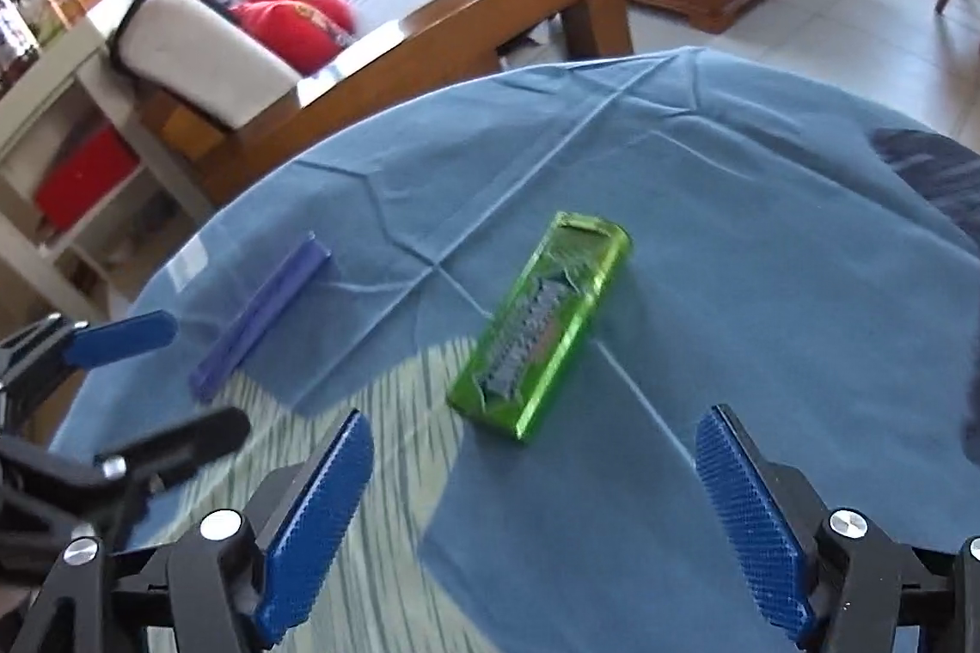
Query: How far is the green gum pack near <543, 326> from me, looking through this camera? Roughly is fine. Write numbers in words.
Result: seven inches
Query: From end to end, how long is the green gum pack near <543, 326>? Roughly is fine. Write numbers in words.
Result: three inches
